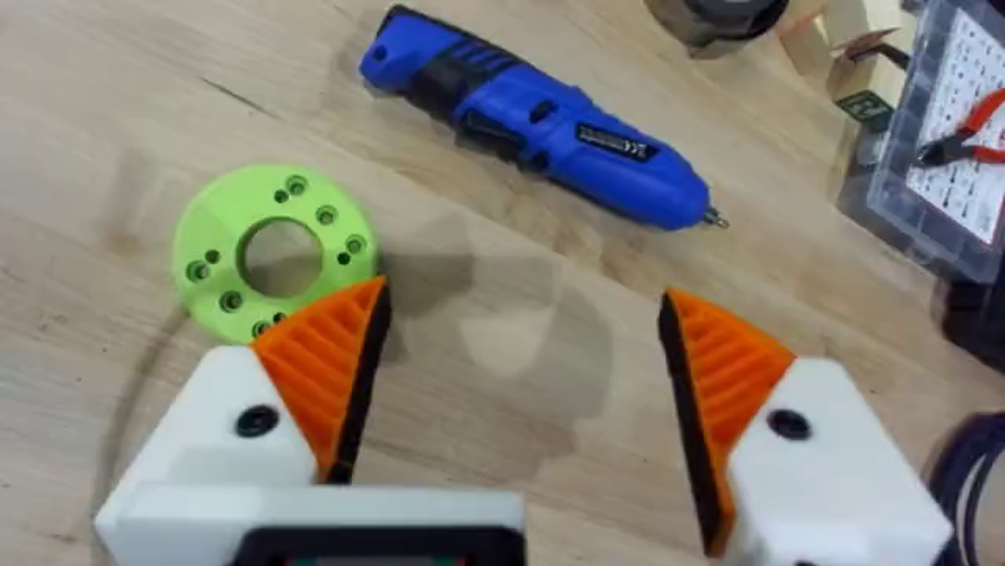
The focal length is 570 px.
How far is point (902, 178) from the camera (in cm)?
38.7
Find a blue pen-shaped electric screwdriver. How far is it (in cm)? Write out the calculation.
Position in the image: (507, 107)
Endpoints: (531, 169), (574, 86)
Size in pixels = √((574 − 531)² + (169 − 86)²) = 93 px
Physical size ≈ 4.7 cm
Depth = focal length × physical size / size in pixels = 570 × 4.7 / 93 = 28.8 cm
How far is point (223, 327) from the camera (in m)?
0.26
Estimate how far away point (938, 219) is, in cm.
39.8
